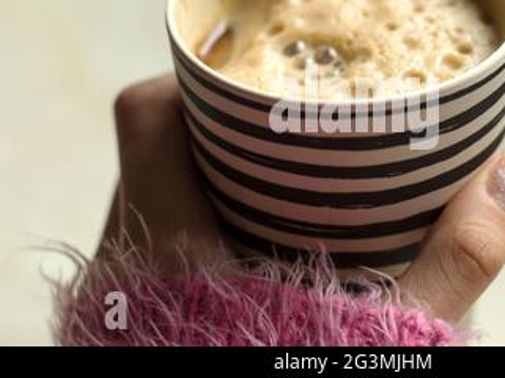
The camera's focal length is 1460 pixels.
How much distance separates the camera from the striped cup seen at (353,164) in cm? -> 34.4 centimetres.
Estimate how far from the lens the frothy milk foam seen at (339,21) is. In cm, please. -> 38.2 centimetres.
